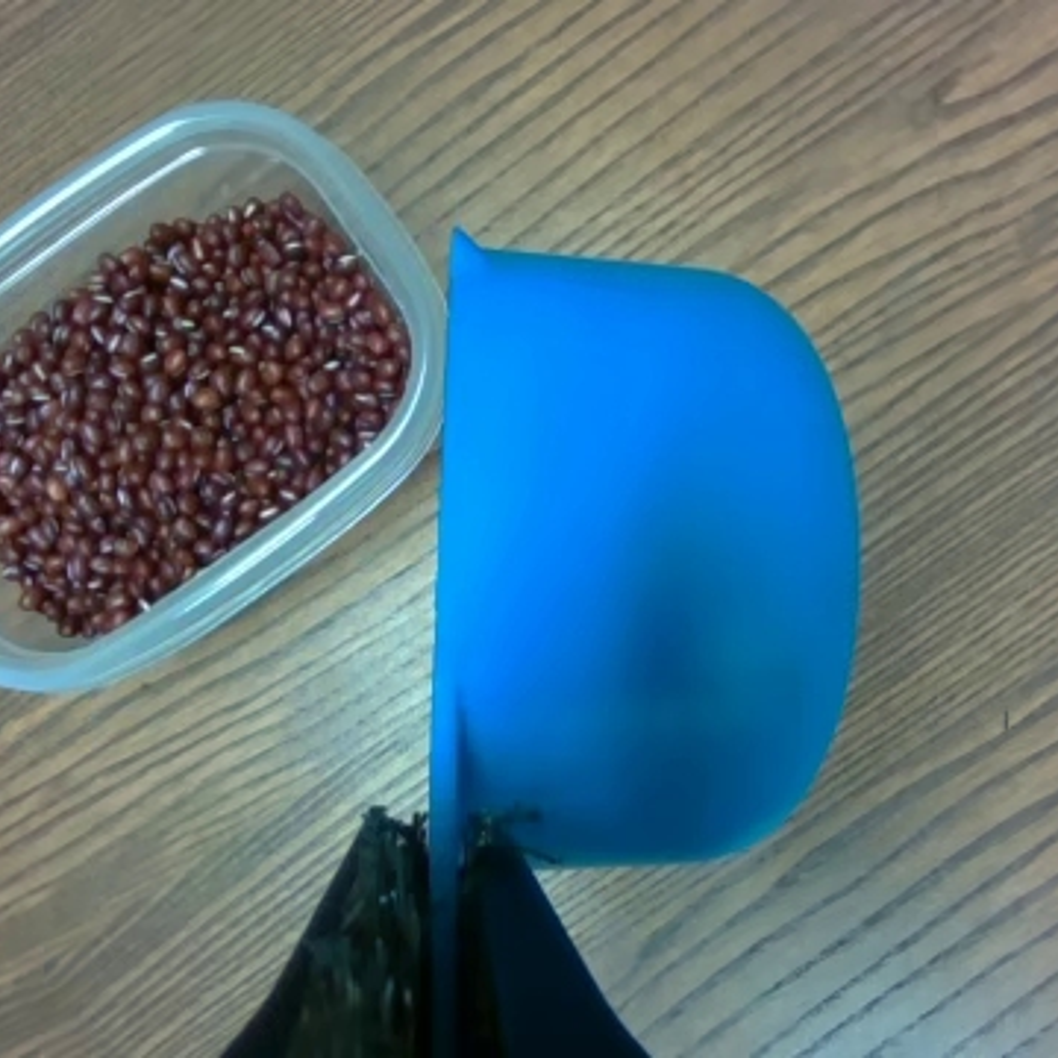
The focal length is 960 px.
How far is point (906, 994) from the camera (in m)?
0.277
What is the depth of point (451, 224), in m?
0.312
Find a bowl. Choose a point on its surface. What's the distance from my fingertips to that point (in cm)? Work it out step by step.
Where the fingertips would meet: at (456, 874), depth ≈ 9.5 cm
Bowl: at (221, 151), depth ≈ 25.7 cm
Ahead = object depth - fingertip depth = 25.7 - 9.5 = 16.2 cm
Right of the fingertips ≈ -6.4 cm
Down from the fingertips ≈ -13.6 cm
Straight-line distance = sqrt(ahead^2 + right^2 + down^2) = sqrt(16.2^2 + (-6.4)^2 + (-13.6)^2) = 22.1 cm
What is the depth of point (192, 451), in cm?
26.4
